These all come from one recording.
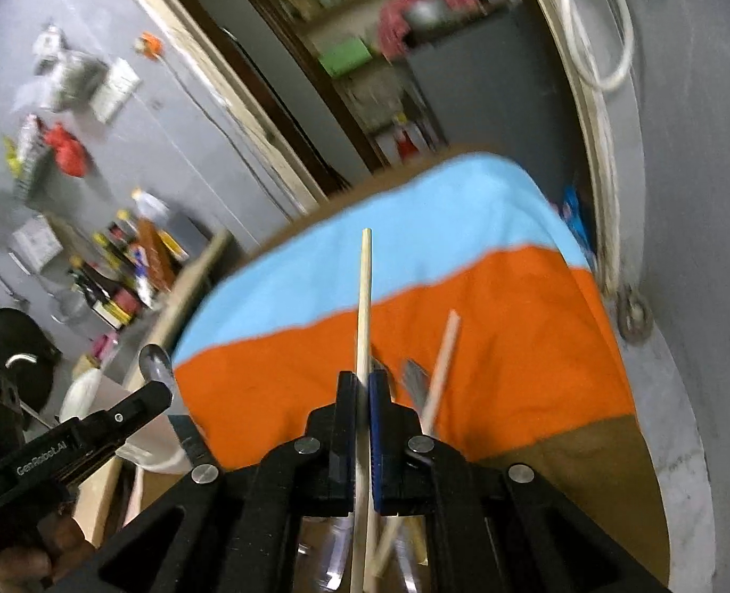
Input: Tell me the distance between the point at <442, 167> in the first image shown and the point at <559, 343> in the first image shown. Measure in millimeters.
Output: About 245 mm apart.
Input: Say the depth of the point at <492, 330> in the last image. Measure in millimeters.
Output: Somewhere near 209 mm.
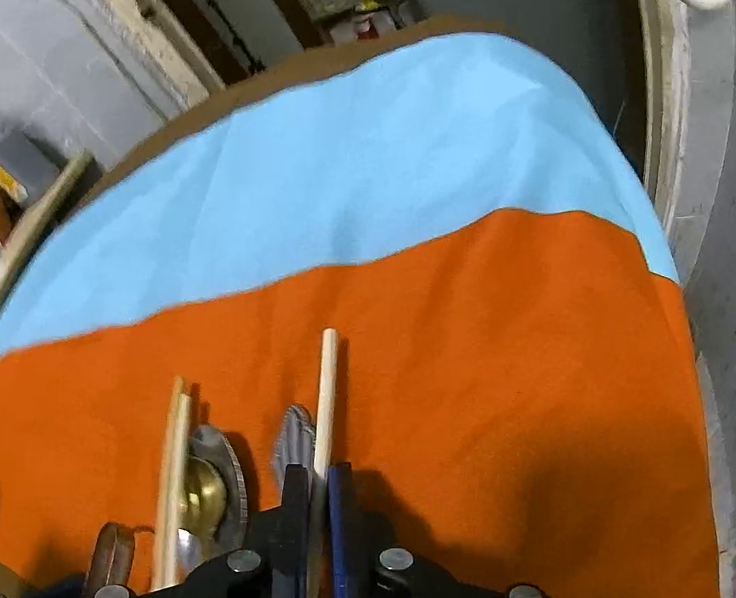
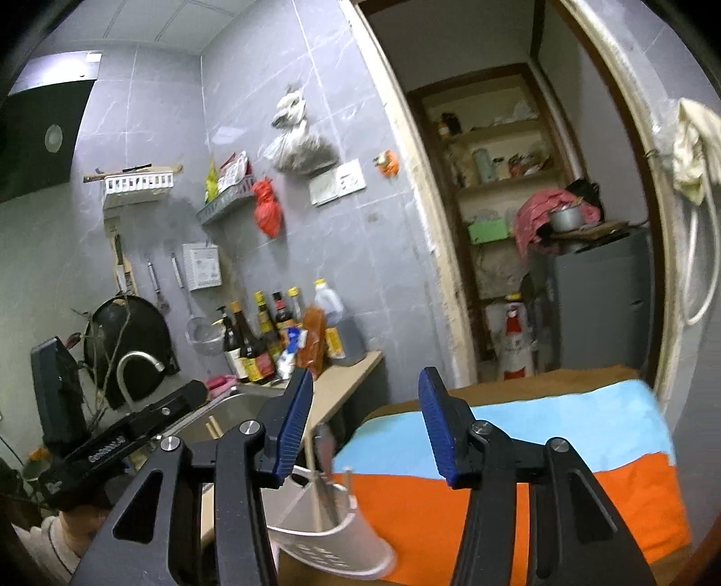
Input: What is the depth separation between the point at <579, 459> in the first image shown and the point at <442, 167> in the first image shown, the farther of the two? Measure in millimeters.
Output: 221 mm farther.
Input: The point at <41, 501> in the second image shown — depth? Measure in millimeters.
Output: Estimated at 156 mm.
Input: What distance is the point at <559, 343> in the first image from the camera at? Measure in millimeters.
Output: 178 mm from the camera.
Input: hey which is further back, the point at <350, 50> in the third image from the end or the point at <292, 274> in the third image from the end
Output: My answer is the point at <350, 50> in the third image from the end.
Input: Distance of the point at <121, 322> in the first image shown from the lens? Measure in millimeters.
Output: Somewhere near 762 mm.
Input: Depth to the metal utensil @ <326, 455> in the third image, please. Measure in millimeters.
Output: Roughly 205 mm.
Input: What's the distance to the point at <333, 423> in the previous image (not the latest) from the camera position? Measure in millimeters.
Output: The depth is 126 mm.
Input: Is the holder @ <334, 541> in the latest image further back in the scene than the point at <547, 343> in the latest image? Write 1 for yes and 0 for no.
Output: 0
